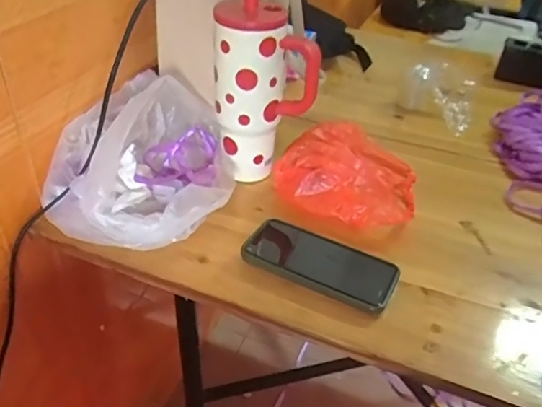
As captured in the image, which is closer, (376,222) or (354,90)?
(376,222)

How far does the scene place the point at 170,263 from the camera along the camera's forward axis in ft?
1.864

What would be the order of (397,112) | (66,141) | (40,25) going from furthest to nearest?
1. (397,112)
2. (66,141)
3. (40,25)

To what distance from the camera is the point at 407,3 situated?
209.3 cm

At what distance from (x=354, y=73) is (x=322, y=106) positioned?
0.164 metres

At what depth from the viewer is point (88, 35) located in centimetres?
64.2

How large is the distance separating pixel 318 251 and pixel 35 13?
408 millimetres

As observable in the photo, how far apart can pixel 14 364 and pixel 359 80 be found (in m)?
0.726

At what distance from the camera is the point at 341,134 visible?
709 mm

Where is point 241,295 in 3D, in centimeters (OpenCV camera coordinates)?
(-3.1, 9.5, 53.1)

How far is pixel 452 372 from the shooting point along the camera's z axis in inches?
18.43

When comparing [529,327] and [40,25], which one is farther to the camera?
[40,25]

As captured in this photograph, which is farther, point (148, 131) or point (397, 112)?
point (397, 112)

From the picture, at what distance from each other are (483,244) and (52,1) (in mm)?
579

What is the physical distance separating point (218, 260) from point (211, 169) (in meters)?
0.129

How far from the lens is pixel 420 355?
47.9cm

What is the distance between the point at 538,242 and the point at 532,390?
0.746ft

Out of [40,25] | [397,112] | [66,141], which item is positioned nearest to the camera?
[40,25]

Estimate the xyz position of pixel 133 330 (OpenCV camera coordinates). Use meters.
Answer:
(-0.276, 0.256, 1.033)

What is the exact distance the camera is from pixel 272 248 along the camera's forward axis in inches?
28.78

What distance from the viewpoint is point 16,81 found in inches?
21.88

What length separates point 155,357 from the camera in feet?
3.679

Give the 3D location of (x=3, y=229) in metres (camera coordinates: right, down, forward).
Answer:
(-0.304, 0.029, 0.584)
